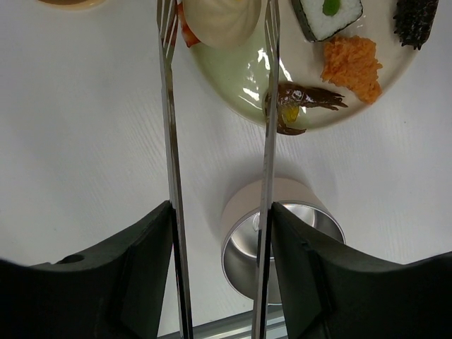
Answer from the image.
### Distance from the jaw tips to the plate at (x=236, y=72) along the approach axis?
14.3cm forward.

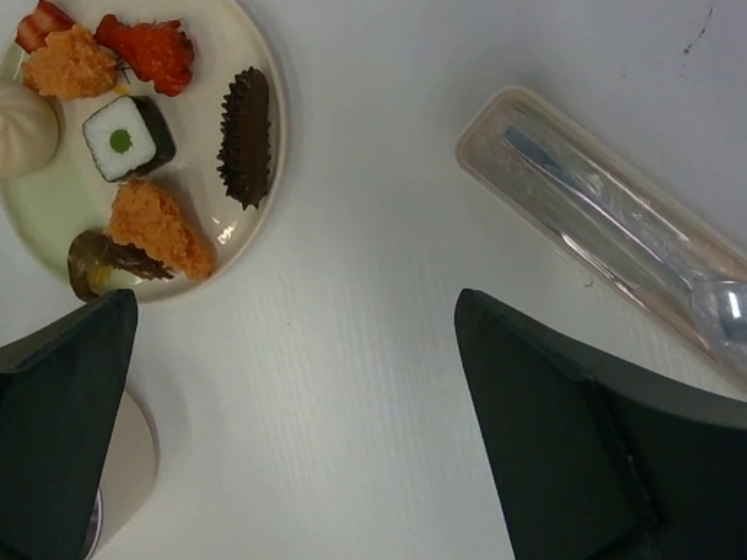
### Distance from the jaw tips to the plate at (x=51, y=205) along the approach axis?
17.3cm forward.

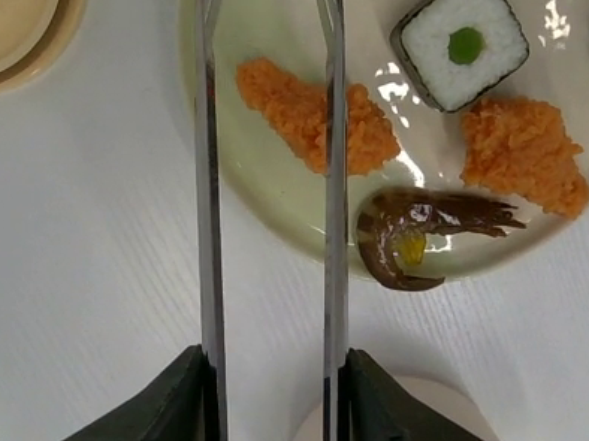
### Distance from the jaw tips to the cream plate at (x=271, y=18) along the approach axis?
16.1cm forward.

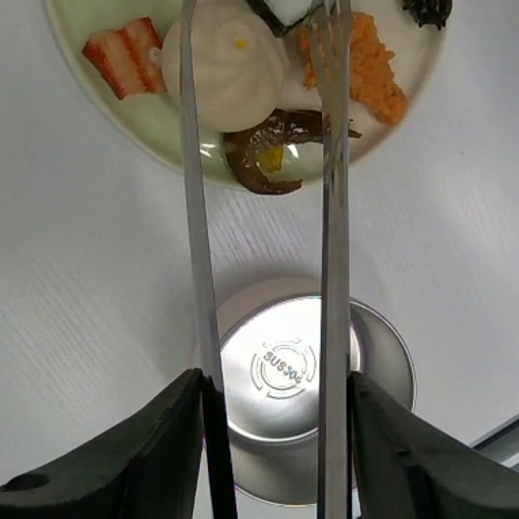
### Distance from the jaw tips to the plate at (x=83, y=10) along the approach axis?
19.4cm forward.

